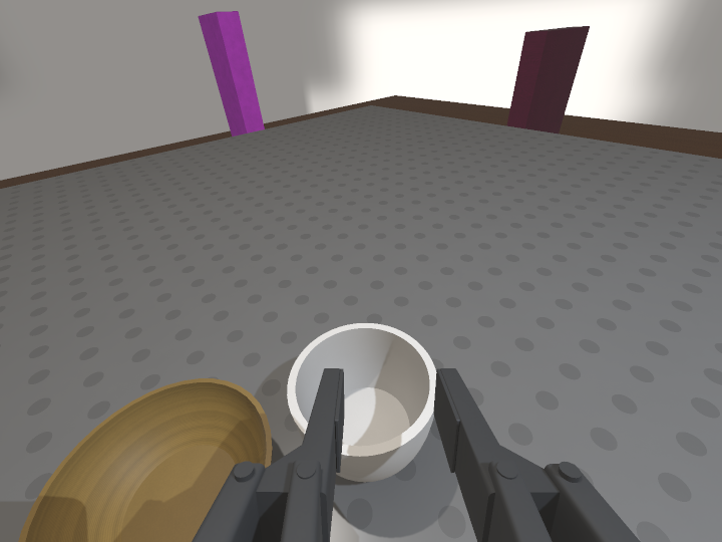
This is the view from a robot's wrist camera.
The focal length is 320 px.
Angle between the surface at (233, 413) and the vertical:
35°
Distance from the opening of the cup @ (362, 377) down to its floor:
0.05 m
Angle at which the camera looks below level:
37°
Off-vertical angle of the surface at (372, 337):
1°
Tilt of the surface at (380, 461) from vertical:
1°
